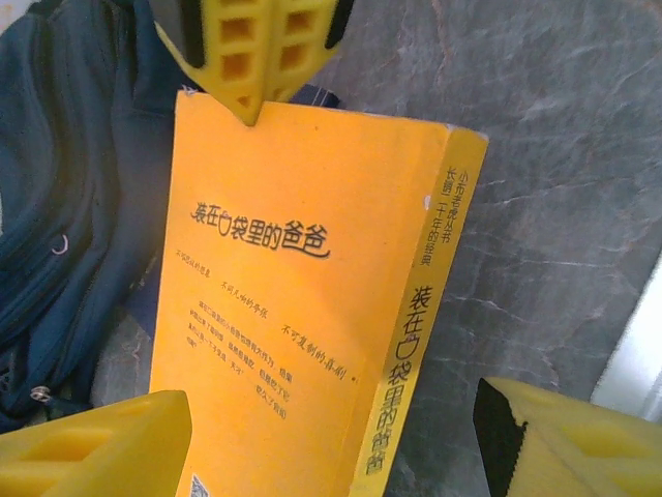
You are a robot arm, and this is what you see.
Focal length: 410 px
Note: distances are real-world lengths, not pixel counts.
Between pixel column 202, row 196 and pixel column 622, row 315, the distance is 6.5 in.
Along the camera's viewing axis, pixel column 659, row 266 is 5.4 in out.
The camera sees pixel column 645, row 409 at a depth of 5.1 in.
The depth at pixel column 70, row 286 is 10.1 in.
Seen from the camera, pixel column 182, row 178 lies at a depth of 7.3 in.
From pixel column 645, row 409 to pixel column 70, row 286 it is 11.7 in.
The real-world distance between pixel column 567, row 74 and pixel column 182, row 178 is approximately 6.7 in.
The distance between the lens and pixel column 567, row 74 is 6.6 in.
